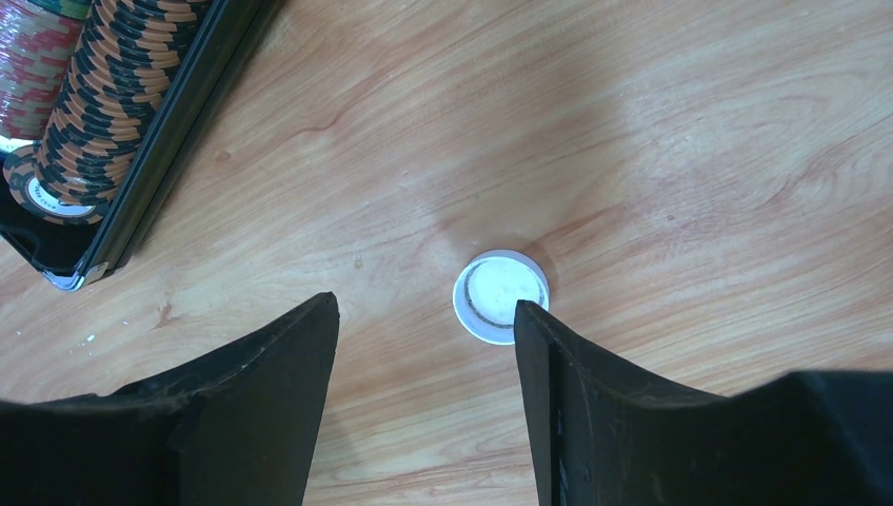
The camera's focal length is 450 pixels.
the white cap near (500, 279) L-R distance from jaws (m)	right by 0.031
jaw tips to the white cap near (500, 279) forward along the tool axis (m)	0.033
